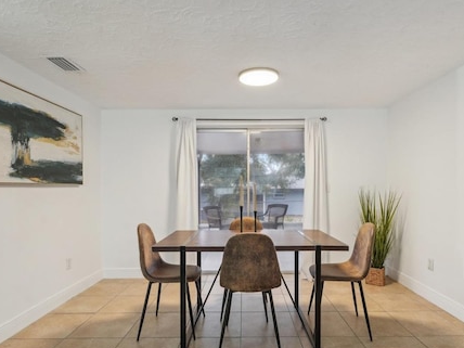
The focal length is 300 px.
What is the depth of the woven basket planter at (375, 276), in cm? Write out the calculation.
Opposite edges: (365, 279), (385, 279)
Real size ≈ 25.7 cm
Apparent size = 385 - 365 = 20 px
Depth = focal length * real size / apparent size = 300 * 25.7 / 20 = 385.5 cm
